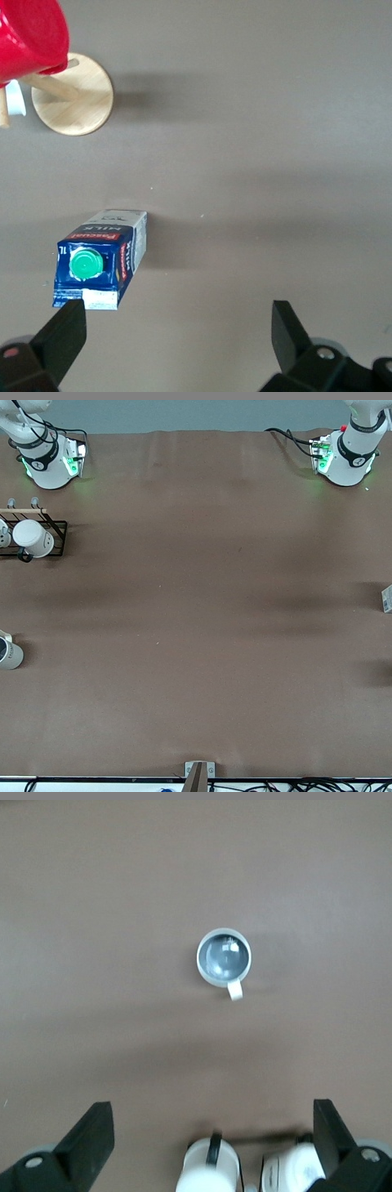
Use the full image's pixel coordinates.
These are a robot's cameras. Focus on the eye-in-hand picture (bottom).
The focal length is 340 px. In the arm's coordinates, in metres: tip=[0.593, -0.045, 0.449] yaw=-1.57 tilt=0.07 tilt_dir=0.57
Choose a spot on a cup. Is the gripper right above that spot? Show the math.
Cup: at (225, 958)
Spot straight below the gripper: (237, 1002)
Error right in the picture: about -0.019 m
Error up in the picture: about 0.077 m
Picture right, in the arm's axes = (cos(yaw), sin(yaw)) = (cos(-1.57), sin(-1.57)) = (0.001, -1.000)
Picture up, in the arm's axes = (-sin(yaw), cos(yaw)) = (1.000, 0.001)
Move = error right * picture right + error up * picture up = -0.019 * (0.001, -1.000) + 0.077 * (1.000, 0.001) = (0.077, 0.019) m
Target = tip + move = (0.593, -0.045) + (0.077, 0.019) = (0.670, -0.026) m
Distance to move = sqrt(0.077^2 + 0.019^2) = 0.079 m
Lined up (within 0.02 m)? 0.079 >= 0.02, so no
